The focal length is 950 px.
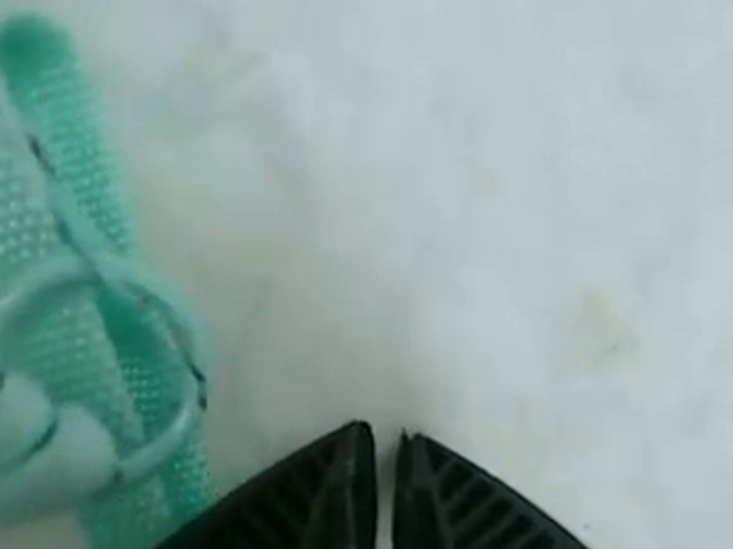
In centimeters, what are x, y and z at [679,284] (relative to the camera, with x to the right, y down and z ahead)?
(5.1, 0.1, 15.3)

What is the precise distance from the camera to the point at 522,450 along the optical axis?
0.160 metres

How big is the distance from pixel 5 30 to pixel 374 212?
0.191 feet

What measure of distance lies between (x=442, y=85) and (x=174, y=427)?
6.7 cm

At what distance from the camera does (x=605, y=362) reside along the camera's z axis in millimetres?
156

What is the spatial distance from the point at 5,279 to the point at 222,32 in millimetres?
48

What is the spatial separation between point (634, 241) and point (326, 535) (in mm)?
69

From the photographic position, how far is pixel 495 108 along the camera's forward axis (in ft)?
0.492

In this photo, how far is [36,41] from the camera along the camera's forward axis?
13.8 cm

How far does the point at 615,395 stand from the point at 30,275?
9.3cm

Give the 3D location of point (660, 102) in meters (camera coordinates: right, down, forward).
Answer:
(0.045, -0.026, 0.146)

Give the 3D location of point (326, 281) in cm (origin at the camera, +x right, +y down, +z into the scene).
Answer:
(-0.7, 0.1, 15.7)

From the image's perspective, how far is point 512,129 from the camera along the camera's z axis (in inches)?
5.91

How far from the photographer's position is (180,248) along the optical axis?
0.150 metres

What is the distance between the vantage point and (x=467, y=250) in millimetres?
155

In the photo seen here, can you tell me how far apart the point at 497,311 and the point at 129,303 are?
58 mm

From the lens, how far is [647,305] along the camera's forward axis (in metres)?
0.154

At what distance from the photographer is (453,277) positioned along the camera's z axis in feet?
0.510
